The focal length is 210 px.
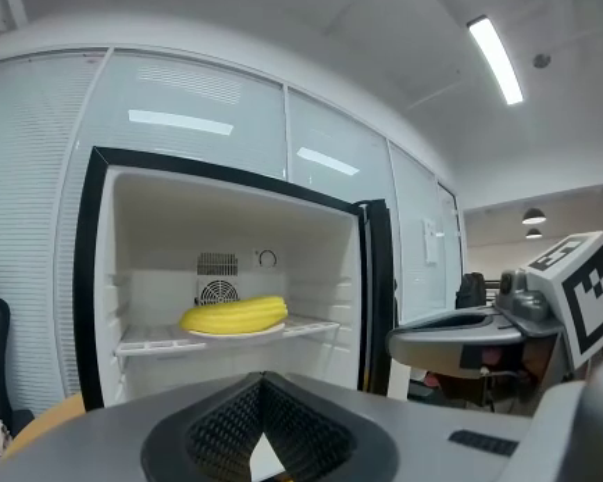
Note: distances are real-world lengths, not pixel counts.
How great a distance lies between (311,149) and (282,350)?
1198 millimetres

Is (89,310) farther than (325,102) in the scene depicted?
No

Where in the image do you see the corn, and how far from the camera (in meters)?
[235,317], 0.252 meters

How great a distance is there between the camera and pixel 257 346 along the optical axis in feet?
1.389

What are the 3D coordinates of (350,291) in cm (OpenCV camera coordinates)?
(8.7, 8.5, 35.6)

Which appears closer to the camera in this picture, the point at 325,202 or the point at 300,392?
the point at 300,392

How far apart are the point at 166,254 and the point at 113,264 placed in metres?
0.186

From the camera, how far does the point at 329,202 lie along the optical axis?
33.5 centimetres

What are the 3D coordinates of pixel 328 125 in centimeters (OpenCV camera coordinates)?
(21.1, -83.0, 146.3)

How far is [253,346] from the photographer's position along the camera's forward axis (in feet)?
1.368

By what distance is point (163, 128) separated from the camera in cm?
78.9

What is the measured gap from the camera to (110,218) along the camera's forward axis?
0.498ft

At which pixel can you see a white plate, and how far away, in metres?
(268, 331), 0.267 metres

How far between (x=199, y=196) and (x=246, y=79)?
132.3cm

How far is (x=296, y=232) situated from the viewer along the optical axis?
16.87 inches

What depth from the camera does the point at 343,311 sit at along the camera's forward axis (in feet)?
1.178

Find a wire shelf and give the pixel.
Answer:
(152, 336)

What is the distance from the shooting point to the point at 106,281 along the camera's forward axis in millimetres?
141

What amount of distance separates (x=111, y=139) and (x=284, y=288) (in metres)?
0.955

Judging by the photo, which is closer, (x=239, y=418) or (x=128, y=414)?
(x=128, y=414)
